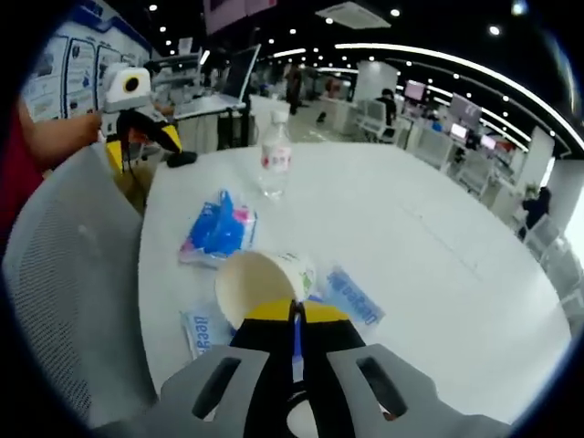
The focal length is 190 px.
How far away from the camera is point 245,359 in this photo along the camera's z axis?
0.170 feet

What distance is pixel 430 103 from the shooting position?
3660mm

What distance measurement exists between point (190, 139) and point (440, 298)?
2028 mm

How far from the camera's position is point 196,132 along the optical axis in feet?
5.108

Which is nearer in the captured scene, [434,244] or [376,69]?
[434,244]

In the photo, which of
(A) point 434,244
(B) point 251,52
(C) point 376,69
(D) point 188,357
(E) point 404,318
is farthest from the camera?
(C) point 376,69

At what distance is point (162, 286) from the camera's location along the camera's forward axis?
0.689ft

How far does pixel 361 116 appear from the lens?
2.827 meters

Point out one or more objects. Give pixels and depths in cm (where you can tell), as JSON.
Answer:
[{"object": "grey mesh chair", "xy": [73, 301]}, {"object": "white oval table", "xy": [429, 265], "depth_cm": 29.4}, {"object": "blue wipes pack", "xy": [353, 297], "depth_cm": 21.5}, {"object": "tissue pack", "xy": [219, 228], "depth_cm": 27.1}, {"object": "white paper cup", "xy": [259, 284]}]

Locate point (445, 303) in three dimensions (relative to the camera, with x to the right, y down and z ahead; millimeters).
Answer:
(252, 148, 228)

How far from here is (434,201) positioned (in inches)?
20.22

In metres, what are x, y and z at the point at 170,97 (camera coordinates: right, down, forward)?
(-2.917, -2.745, 3.150)

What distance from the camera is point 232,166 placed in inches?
20.00

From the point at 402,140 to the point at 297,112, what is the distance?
3030mm

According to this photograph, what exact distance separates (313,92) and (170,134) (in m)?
5.669

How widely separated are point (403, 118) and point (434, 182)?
3.043 metres

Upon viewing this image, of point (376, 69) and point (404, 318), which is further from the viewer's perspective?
point (376, 69)

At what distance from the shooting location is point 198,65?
306.9cm
